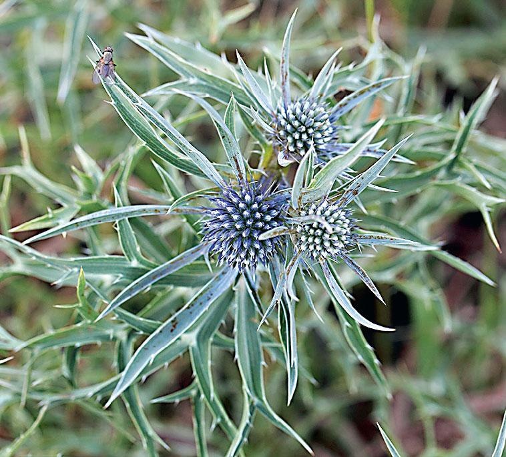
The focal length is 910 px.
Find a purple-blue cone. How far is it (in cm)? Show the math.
Position in the image: (243, 224)
Edge pixels: (221, 264), (264, 182)
Size in pixels = √((264 - 221)² + (264 - 182)²) = 93 px
Actual size ≈ 1.6 cm
Depth = focal length · actual size / size in pixels = 910 · 1.6 / 93 = 15.7 cm
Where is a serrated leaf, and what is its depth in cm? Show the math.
Position in the image: (102, 219)
Edge pixels: (25, 241), (169, 206)
Size in pixels = √((169 - 25)² + (241 - 206)²) = 148 px
Actual size ≈ 2.5 cm
Depth = focal length · actual size / size in pixels = 910 · 2.5 / 148 = 15.4 cm
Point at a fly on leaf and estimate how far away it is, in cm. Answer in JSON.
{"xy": [104, 66], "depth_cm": 14.6}
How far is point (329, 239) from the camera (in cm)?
14.5
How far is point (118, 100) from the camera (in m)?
0.148
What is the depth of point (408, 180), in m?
0.185
